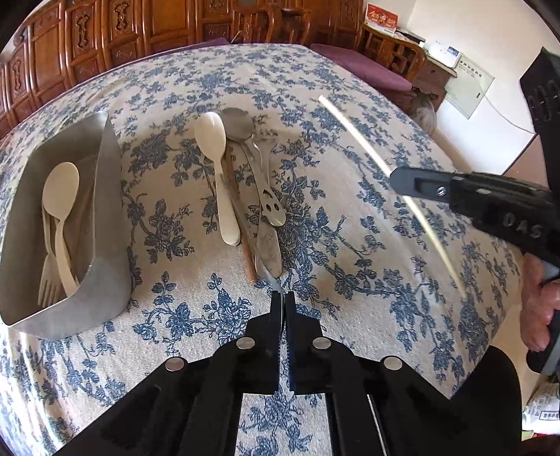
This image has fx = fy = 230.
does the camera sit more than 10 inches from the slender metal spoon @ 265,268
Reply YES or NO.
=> NO
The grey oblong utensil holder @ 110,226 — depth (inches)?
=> 4.9 inches or so.
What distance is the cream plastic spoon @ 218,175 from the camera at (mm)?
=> That's 195 millimeters.
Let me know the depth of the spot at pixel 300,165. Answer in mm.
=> Estimated at 223 millimeters.
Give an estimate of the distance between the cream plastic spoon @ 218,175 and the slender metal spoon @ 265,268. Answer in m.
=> It comes to 0.095 meters.
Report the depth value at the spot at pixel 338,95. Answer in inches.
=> It's 13.4 inches away.
